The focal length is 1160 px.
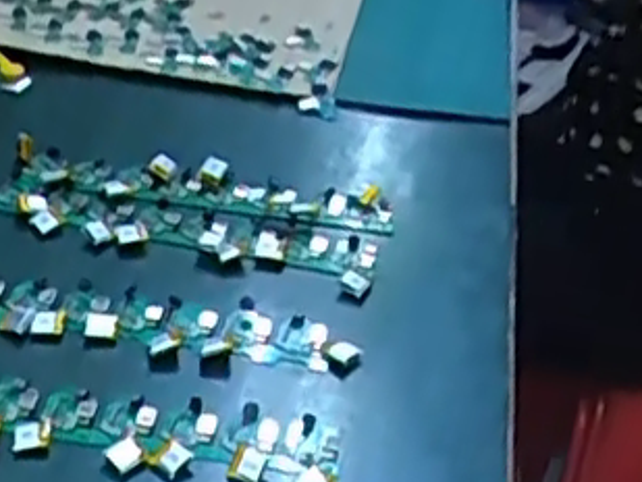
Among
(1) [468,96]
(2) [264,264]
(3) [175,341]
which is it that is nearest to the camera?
(3) [175,341]

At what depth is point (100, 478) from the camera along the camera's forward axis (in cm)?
50.6

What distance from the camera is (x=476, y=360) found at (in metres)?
0.57

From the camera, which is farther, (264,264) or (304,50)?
(304,50)

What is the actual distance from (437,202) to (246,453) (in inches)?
9.44

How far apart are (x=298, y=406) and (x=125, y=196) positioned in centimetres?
19.4

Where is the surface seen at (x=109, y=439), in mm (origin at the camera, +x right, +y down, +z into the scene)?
(-96, 90, 520)

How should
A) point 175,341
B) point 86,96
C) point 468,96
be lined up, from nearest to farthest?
point 175,341 → point 86,96 → point 468,96

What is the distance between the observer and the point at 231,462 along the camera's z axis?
509 mm

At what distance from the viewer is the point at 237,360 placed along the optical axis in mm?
569

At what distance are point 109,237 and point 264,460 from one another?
0.19m

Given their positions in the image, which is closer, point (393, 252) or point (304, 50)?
point (393, 252)

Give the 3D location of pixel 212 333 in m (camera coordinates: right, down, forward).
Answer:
(-0.054, 0.046, 0.579)

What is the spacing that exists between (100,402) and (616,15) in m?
0.48

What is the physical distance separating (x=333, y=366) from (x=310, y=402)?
31mm

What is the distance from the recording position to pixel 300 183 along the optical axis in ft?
2.63

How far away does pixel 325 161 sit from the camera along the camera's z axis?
780 mm

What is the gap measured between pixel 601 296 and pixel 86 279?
0.47 metres

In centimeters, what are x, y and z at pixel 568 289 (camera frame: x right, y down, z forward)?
(19.0, 3.8, 91.5)

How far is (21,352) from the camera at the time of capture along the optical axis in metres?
0.57

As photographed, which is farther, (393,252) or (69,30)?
(69,30)

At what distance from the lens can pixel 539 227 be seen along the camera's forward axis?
0.92 m

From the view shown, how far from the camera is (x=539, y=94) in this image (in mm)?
2367
